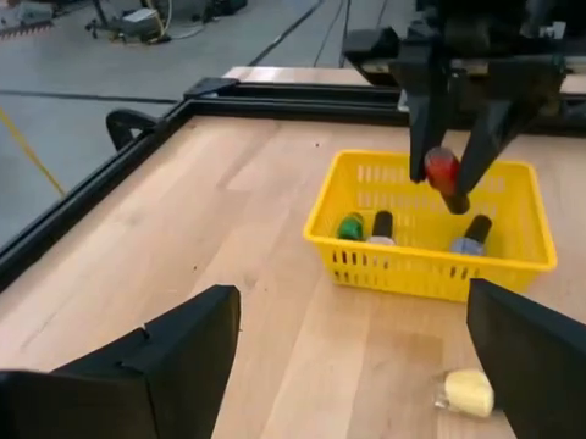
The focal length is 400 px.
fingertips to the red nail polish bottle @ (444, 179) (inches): 6
